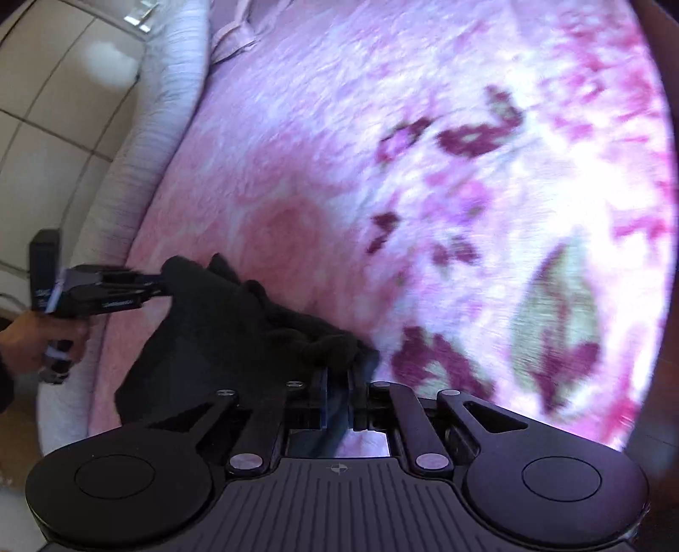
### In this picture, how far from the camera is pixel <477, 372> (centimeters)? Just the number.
15.8

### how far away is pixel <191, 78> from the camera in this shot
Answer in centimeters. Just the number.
61.8

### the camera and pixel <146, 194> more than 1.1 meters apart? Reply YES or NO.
NO

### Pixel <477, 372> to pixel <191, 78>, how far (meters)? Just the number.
0.875

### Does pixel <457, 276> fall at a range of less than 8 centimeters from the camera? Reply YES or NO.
NO

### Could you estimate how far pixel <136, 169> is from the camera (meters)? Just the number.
0.600

